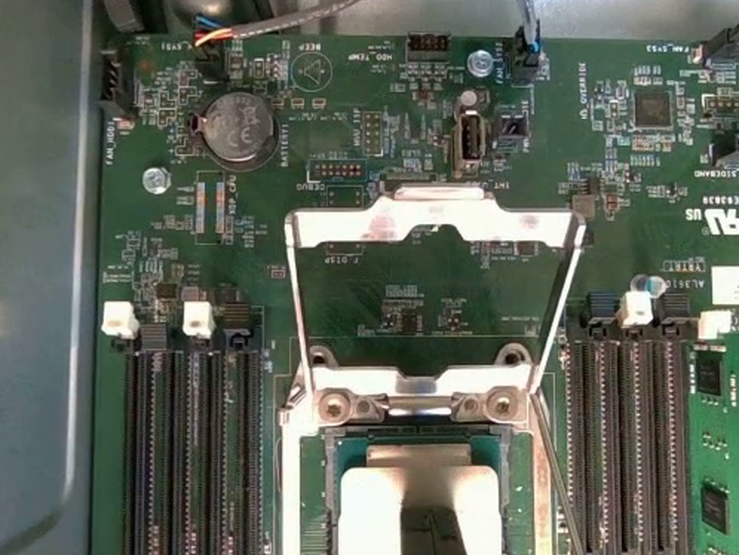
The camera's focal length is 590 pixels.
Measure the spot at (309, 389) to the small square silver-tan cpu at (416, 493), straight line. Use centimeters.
Approximately 4.0 cm.

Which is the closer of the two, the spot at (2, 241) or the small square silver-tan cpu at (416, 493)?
The spot at (2, 241).

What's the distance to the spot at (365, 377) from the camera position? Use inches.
Approximately 6.2 in.

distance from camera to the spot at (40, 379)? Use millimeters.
Approximately 146 mm.

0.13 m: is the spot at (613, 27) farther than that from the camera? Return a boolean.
True

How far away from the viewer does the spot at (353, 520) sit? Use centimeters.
Approximately 15.5 cm.

